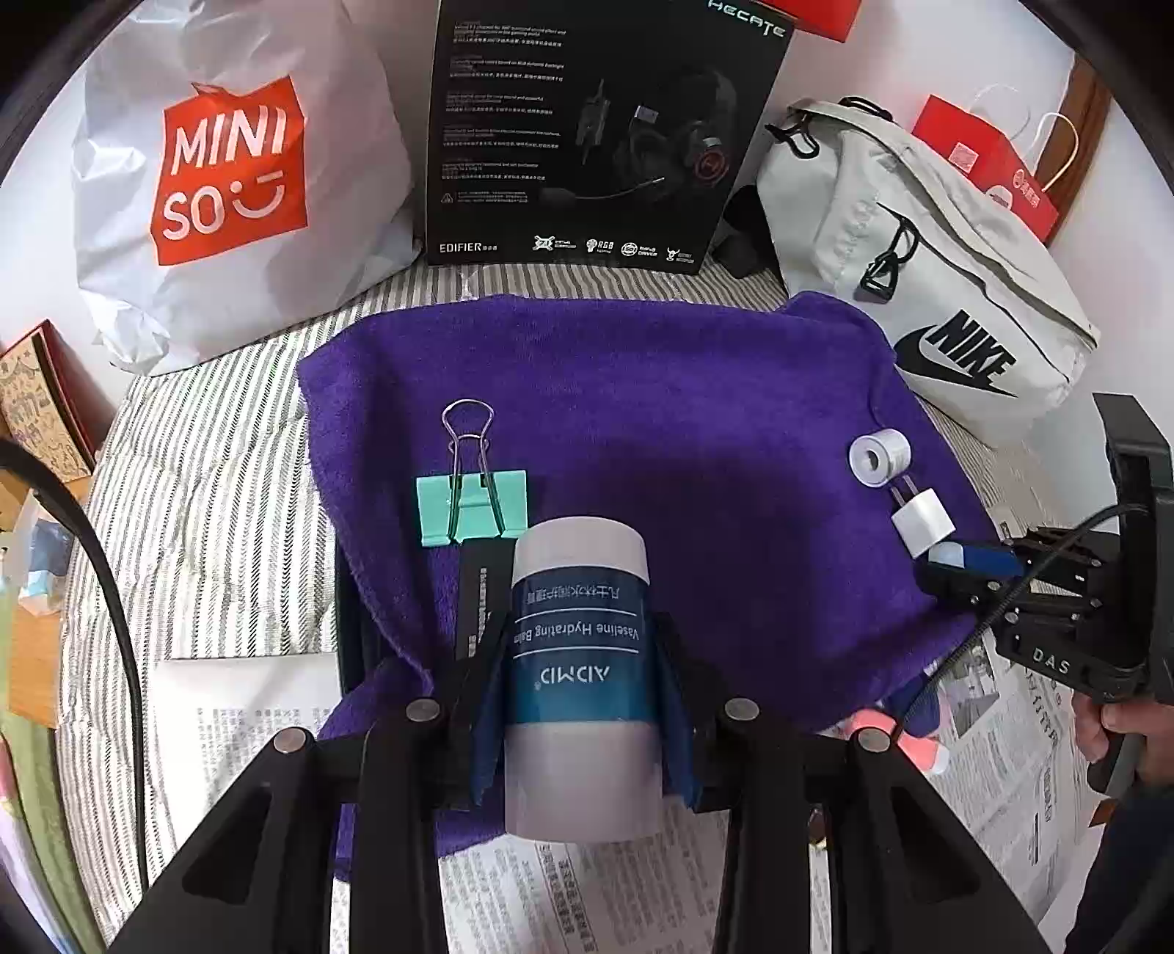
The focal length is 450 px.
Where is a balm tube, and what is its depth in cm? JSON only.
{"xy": [580, 700], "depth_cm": 8.6}
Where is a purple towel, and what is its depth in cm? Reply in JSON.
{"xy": [706, 428], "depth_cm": 22.1}
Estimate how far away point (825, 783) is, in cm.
6.1
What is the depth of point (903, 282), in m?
0.231
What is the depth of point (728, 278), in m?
0.331
